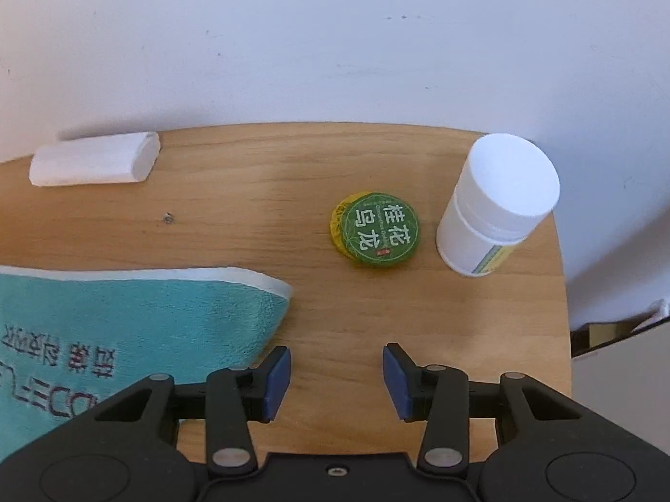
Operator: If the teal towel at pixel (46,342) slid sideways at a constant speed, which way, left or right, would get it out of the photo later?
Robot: right
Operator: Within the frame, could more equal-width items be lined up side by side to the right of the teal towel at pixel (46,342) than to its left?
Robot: yes
